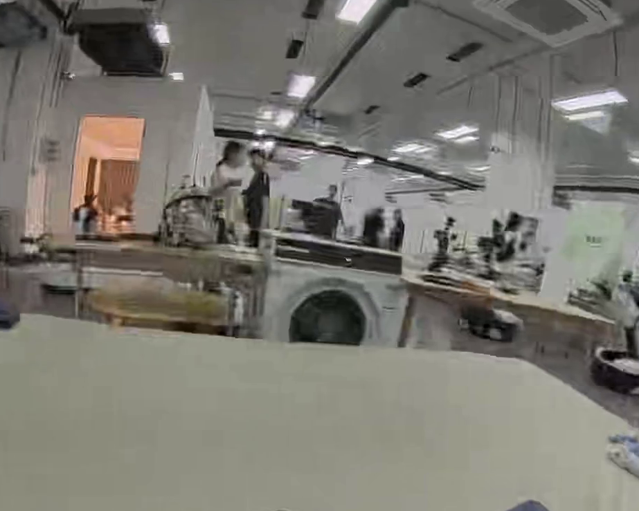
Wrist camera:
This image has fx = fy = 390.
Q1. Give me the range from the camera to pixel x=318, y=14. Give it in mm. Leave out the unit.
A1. 7126

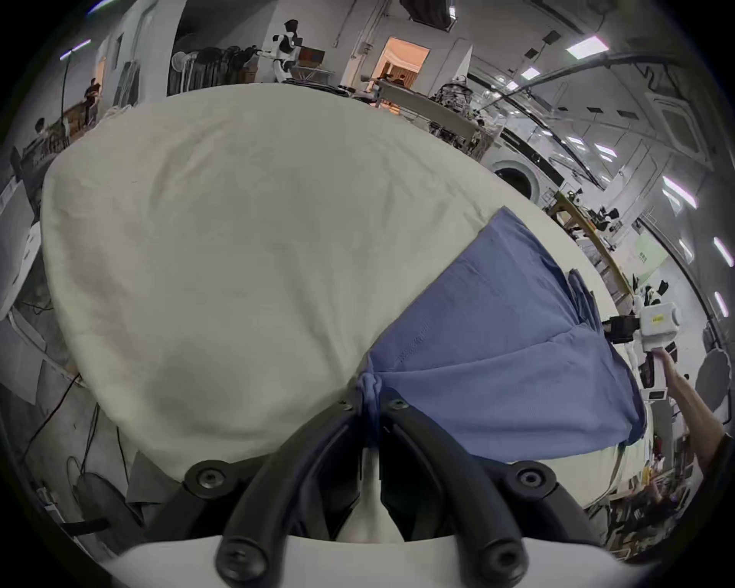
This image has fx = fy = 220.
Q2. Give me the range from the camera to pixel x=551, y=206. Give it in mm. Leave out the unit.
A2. 1178

